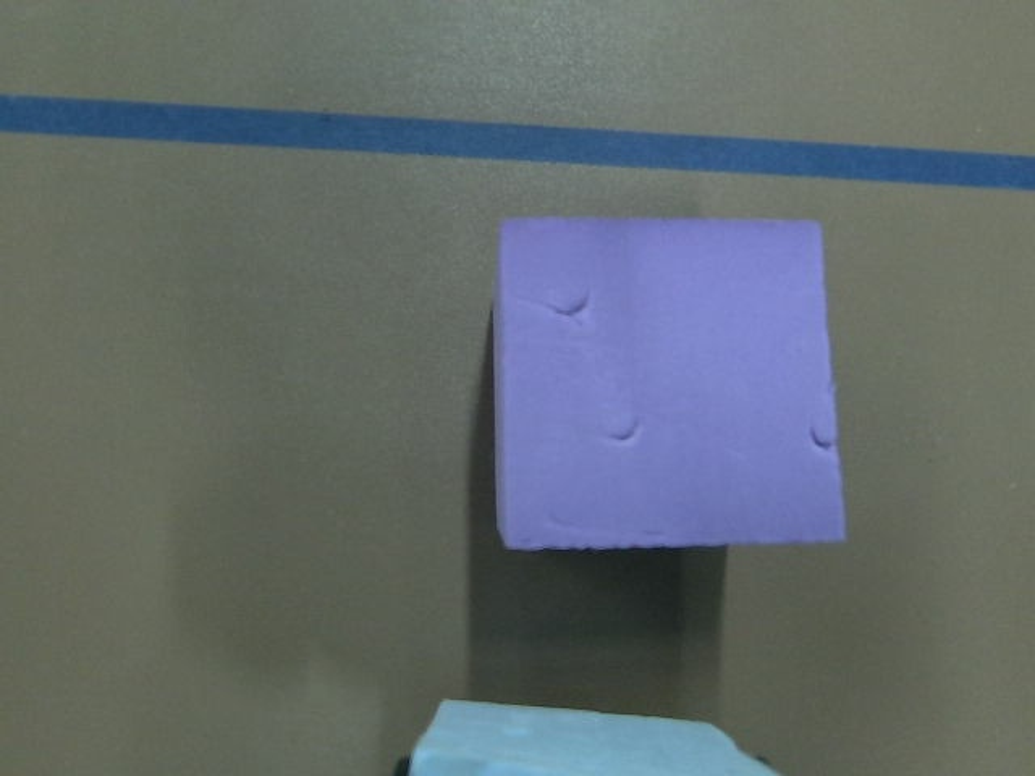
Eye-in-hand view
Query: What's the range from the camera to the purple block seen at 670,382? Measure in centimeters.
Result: 13.6 cm, roughly.
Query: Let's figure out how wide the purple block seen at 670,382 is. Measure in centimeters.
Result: Roughly 6.2 cm.
